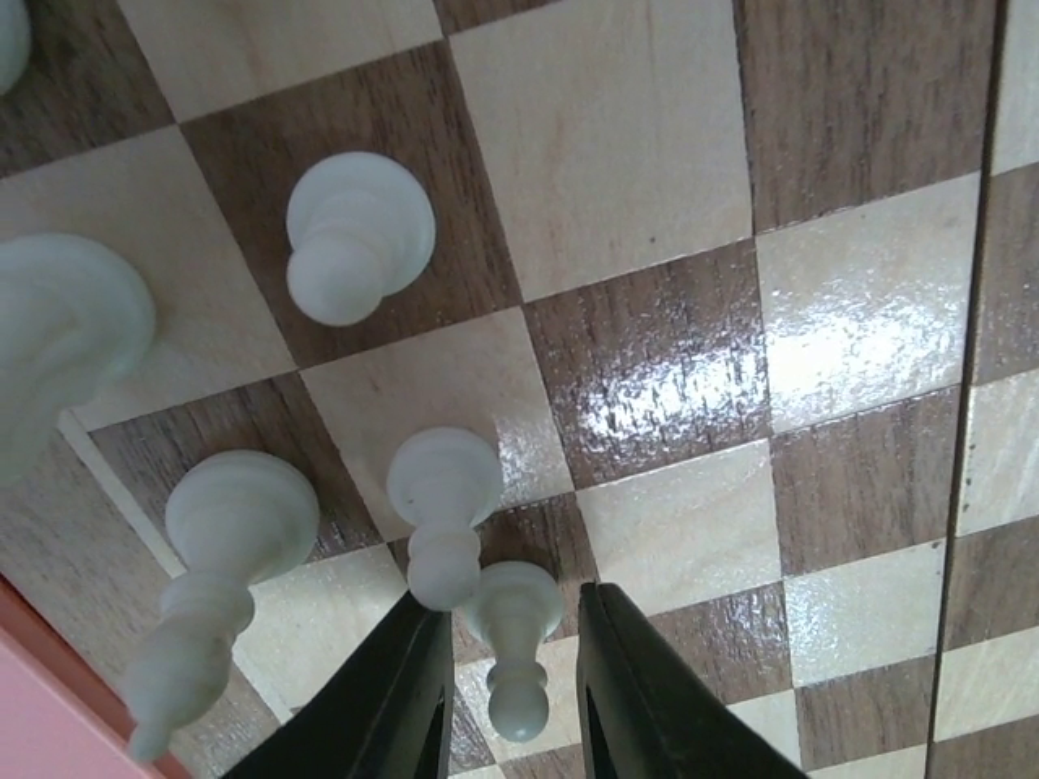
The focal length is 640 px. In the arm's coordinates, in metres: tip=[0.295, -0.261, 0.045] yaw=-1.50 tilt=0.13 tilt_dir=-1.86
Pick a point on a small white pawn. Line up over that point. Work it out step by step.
Small white pawn: at (513, 612)
Spot straight below the gripper: (518, 621)
Offset right in the picture ≈ -0.001 m
Offset up in the picture ≈ 0.002 m
Picture right, in the arm's axes = (cos(yaw), sin(yaw)) = (cos(-1.50), sin(-1.50)) = (0.071, -0.997)
Picture up, in the arm's axes = (-sin(yaw), cos(yaw)) = (0.997, 0.071)
Move = offset right × picture right + offset up × picture up = -0.001 × (0.071, -0.997) + 0.002 × (0.997, 0.071) = (0.002, 0.001) m
Goal = tip + move = (0.295, -0.261) + (0.002, 0.001) = (0.297, -0.260) m
Length of the move = √(0.002² + 0.001²) = 0.002 m
Already lined up (within 0.02 m)? 0.002 < 0.02, so yes
